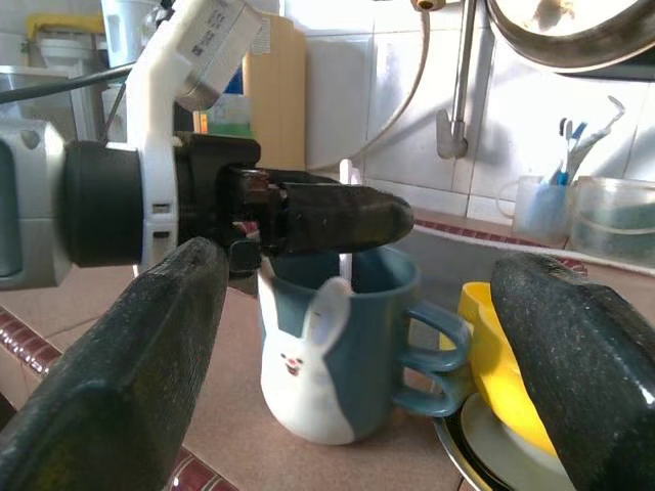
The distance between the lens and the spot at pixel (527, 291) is 8.3 centimeters.
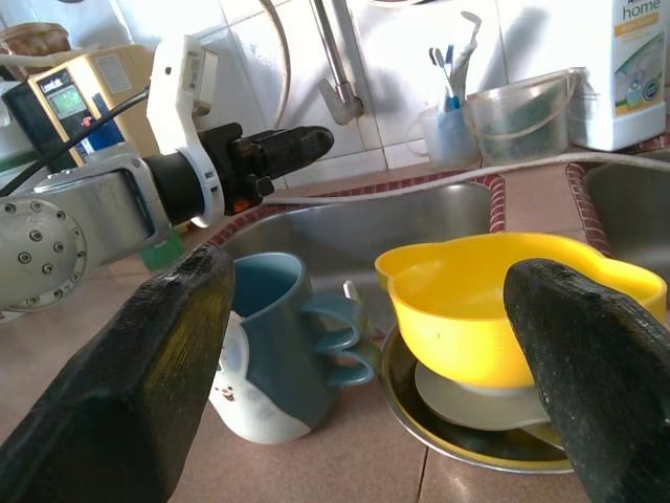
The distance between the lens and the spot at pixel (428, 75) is 59.3 centimeters.
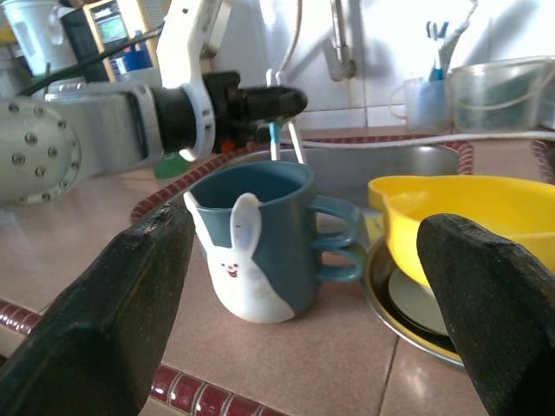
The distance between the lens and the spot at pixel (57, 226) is 48.0 centimeters.
